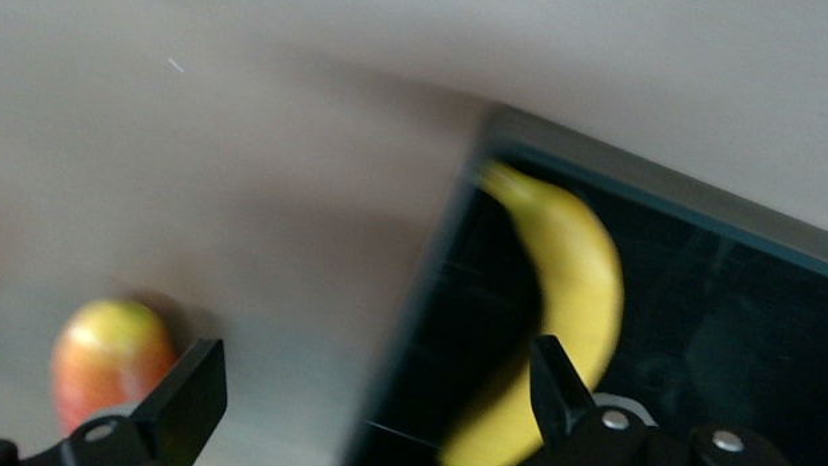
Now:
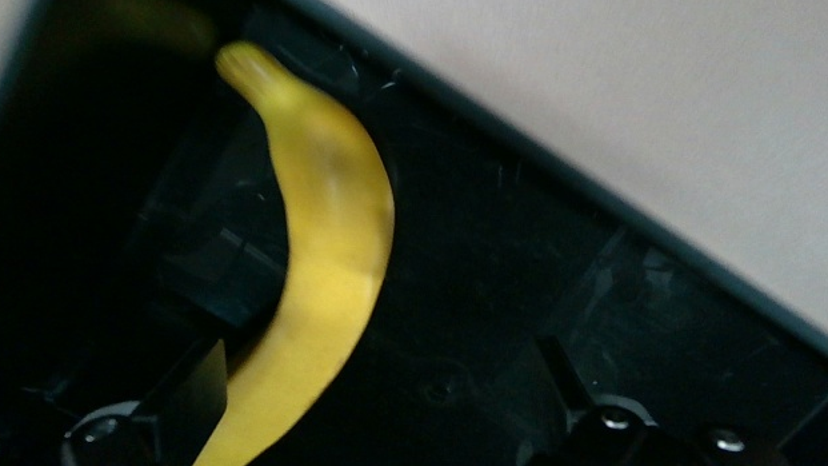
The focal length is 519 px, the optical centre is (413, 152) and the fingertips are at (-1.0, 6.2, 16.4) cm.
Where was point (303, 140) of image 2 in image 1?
[544, 222]
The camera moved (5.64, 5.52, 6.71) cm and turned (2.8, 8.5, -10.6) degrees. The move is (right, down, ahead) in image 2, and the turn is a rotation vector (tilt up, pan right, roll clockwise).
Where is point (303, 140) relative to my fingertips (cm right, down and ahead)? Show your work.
Match in image 1: (544, 222)
Lens distortion: small
Corrected for the turn = (544, 222) rotated by (-2.8, -8.5, 10.6) degrees = (449, 262)
Shift in x = 449 − 303 = 146 px
Pixels from centre = 449 − 413 = 36 px
Depth = (focal length × move right − pixels from centre × move ahead) / shift = (519 × 5.64 − 36 × 6.71) / 146 = (2927.16 − 241.56) / 146 = 2685.6 / 146 = 18.4 cm
Right of the camera = (x − centre x) × depth / focal length = (303 − 413) × 18.4 / 519 = -3.9 cm
Down from the camera = (y − centre y) × depth / focal length = (140 − 152) × 18.4 / 519 = -0.4 cm
Offset = (right, down, depth) − fingertips = (-3.9, -0.4, 18.4) − (-1.0, 6.2, 16.4) = (-2.9, -6.6, 2.0) cm
Between the fingers? no
